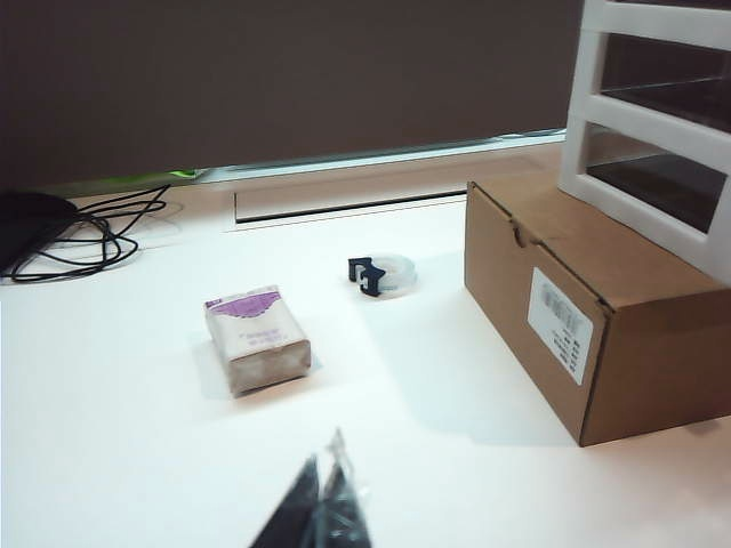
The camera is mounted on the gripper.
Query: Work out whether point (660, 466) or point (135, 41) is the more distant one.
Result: Point (135, 41)
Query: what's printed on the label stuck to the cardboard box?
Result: it has a barcode-like patch and some lines of small dark text.
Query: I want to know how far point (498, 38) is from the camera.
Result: About 63 cm
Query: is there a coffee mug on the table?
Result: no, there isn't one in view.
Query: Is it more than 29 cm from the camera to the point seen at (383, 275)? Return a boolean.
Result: True
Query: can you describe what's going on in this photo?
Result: a dark gripper tip reaches in from the bottom over a bright white table. on the table there's a small wrapped packet, a clear ring-shaped item with a dark blue part, and a brown cardboard box with a white drawer-like unit on top. some black cables are tangled off to the left.
